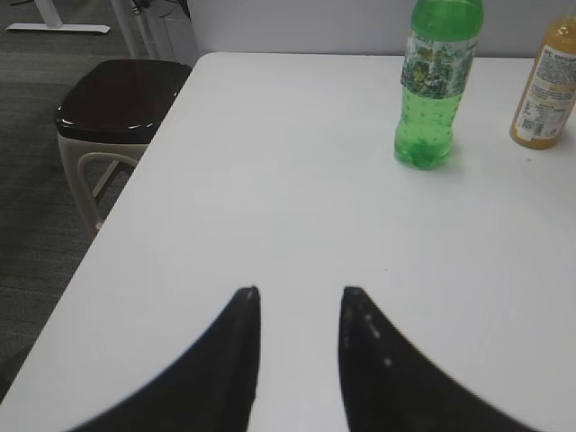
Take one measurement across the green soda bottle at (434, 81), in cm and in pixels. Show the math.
Real span ~ 5.9 cm
Endpoints: (400, 75), (464, 87)
Span in pixels = sqrt((464 - 400)**2 + (87 - 75)**2) = 65 px
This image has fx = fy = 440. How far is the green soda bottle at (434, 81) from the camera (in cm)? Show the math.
Depth = focal length * real span / span in pixels = 440 * 5.9 / 65 = 39.9 cm
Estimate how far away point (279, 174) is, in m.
0.483
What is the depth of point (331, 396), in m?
0.321
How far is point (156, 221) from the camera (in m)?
0.444
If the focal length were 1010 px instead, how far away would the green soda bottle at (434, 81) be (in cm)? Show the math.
Depth = focal length * real span / span in pixels = 1010 * 5.9 / 65 = 91.7 cm
